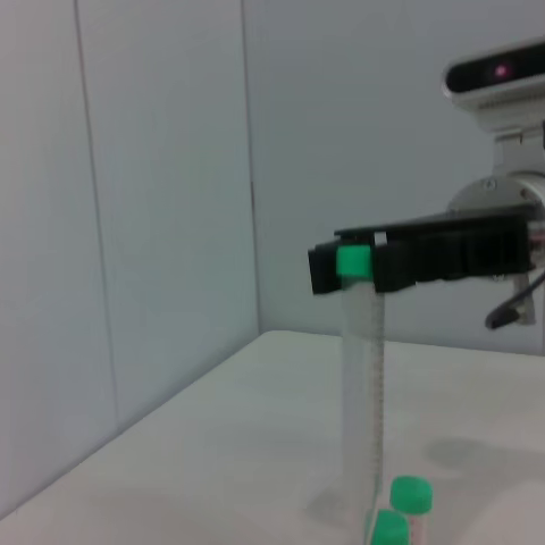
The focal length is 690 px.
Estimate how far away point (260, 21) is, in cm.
92.9
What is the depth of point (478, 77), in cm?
39.0
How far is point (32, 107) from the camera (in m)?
0.570
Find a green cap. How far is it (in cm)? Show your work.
Pixel: (411, 493)
Opposite edges: (391, 495), (432, 495)
Size in pixels = 432 - 391 = 41 px
Physical size ~ 2.0 cm
Depth = focal length * physical size / size in pixels = 690 * 2.0 / 41 = 33.7 cm
